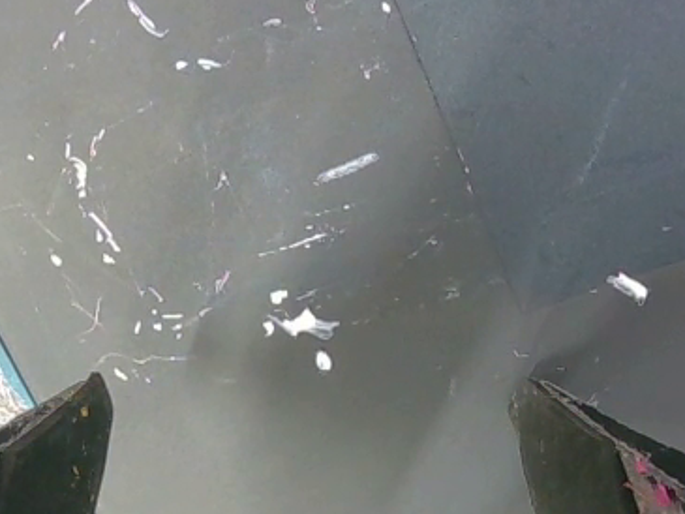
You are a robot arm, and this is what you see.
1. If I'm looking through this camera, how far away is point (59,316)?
About 17.7 cm from the camera.
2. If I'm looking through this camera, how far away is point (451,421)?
About 16.2 cm from the camera.
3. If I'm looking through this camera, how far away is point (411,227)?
About 15.3 cm from the camera.
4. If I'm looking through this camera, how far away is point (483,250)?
About 15.2 cm from the camera.
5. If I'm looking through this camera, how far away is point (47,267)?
About 17.5 cm from the camera.
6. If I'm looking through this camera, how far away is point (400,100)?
About 14.7 cm from the camera.
